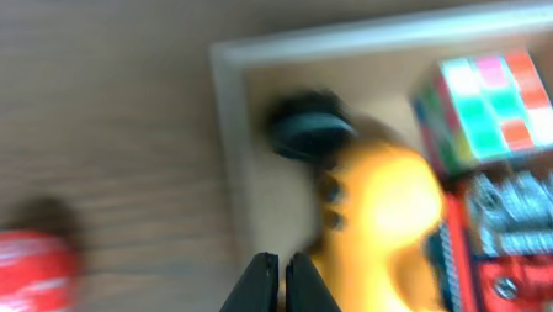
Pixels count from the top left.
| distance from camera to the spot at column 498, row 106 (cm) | 22.6 |
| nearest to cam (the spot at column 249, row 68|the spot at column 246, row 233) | spot at column 249, row 68 |
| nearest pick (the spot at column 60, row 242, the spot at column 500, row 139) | spot at column 500, row 139 |
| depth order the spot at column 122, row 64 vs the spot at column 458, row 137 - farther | spot at column 122, row 64 |
